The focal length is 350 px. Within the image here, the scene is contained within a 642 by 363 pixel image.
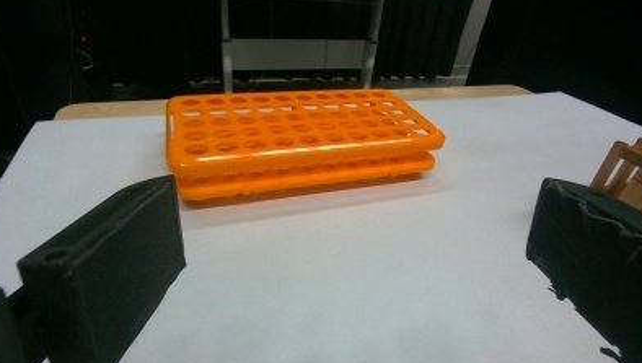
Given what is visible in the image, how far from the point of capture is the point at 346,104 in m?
0.38

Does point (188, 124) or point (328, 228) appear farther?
point (188, 124)

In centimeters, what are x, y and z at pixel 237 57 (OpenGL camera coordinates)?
(-40.8, 60.3, -171.1)

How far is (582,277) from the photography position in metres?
0.07

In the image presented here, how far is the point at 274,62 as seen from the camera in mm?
1790

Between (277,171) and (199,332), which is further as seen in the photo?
(277,171)

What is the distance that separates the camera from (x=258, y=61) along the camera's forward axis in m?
1.76

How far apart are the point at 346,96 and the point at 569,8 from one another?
1.16m

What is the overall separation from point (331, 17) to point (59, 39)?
139.6cm

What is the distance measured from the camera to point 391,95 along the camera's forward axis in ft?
1.33

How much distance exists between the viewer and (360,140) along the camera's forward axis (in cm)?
30.7

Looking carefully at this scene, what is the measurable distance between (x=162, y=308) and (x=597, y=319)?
20.8cm

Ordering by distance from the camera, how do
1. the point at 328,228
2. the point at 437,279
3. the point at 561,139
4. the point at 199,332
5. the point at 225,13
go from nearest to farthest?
the point at 199,332, the point at 437,279, the point at 328,228, the point at 561,139, the point at 225,13

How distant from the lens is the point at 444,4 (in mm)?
2367

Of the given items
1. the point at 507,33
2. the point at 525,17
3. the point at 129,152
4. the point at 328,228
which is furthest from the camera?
the point at 507,33

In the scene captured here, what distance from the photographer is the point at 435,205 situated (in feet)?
1.05

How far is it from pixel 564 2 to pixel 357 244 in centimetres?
132.5

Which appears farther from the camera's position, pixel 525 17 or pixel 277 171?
pixel 525 17

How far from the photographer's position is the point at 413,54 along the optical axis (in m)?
2.51

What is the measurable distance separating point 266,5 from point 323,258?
193.6 centimetres

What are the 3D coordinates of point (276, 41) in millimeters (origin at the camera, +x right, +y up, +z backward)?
(-220, 689, -1726)

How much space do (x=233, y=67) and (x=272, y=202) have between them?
5.244 feet

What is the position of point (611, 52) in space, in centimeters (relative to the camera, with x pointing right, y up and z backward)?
(83.4, 36.9, -100.1)
